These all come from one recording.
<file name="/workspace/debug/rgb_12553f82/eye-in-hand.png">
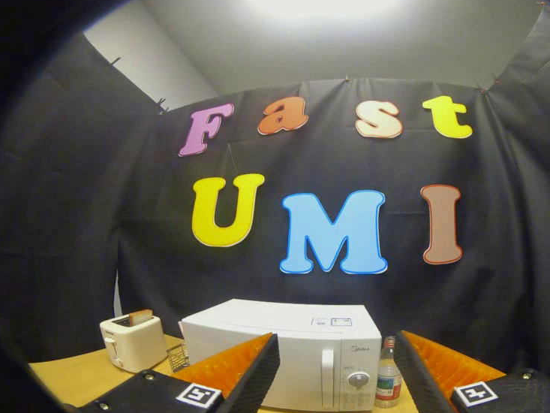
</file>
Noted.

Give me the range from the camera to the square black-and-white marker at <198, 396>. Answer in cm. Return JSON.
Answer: {"value_cm": 6}
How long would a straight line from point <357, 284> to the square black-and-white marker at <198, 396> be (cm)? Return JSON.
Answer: {"value_cm": 72}
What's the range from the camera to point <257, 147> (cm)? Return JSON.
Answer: {"value_cm": 100}
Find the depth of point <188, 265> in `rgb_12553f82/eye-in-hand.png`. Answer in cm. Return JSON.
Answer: {"value_cm": 90}
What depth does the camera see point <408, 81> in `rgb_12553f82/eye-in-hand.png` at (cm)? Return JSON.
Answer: {"value_cm": 91}
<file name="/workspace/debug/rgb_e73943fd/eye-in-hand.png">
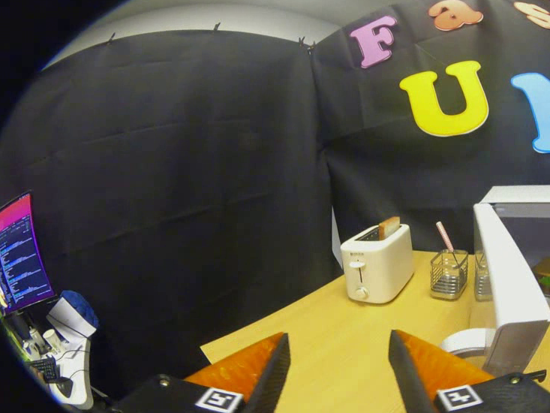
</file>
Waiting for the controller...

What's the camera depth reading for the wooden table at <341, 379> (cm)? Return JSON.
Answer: {"value_cm": 28}
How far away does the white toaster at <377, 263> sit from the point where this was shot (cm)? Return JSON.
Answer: {"value_cm": 45}
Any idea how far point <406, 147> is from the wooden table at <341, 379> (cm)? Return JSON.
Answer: {"value_cm": 80}
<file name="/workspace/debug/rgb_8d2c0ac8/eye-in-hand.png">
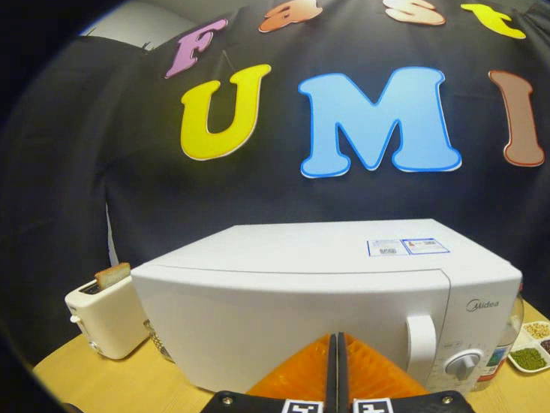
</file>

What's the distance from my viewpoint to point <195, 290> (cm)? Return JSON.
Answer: {"value_cm": 19}
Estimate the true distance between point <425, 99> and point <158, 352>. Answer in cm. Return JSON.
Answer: {"value_cm": 85}
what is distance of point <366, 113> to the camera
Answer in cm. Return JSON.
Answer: {"value_cm": 49}
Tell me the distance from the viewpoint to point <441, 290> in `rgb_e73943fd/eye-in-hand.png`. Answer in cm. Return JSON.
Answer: {"value_cm": 41}
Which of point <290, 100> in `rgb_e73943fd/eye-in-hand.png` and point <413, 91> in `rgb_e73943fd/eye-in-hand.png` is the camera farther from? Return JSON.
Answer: {"value": "point <290, 100> in `rgb_e73943fd/eye-in-hand.png`"}
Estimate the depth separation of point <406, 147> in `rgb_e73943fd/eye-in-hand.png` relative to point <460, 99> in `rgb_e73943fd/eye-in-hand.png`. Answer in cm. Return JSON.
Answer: {"value_cm": 20}
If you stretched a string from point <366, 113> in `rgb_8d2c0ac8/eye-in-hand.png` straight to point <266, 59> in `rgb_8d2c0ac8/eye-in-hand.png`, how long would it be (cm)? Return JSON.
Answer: {"value_cm": 37}
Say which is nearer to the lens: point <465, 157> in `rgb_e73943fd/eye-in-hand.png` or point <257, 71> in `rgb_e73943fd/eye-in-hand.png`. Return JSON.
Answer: {"value": "point <465, 157> in `rgb_e73943fd/eye-in-hand.png`"}
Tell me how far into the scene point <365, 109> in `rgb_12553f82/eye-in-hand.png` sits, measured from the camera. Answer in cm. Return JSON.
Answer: {"value_cm": 91}
